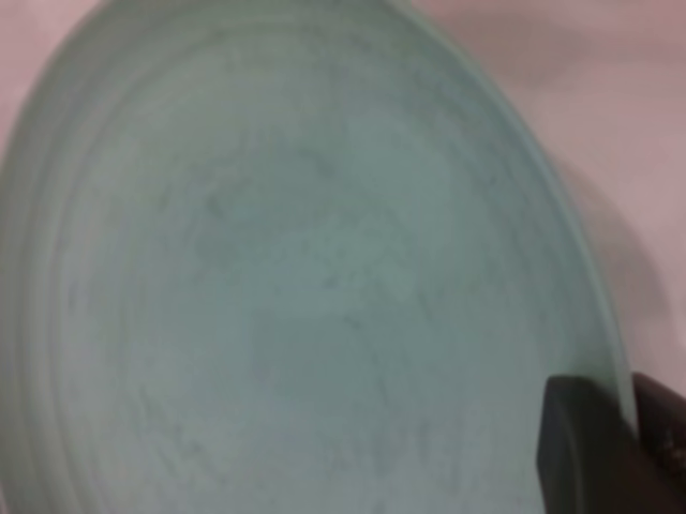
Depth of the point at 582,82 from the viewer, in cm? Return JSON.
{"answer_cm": 24}

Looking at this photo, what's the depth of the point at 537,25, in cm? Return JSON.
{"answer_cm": 25}

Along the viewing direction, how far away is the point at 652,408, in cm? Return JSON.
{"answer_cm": 11}

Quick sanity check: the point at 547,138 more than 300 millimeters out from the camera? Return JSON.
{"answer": false}

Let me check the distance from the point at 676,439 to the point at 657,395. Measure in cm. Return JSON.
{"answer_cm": 1}

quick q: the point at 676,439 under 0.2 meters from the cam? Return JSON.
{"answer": true}

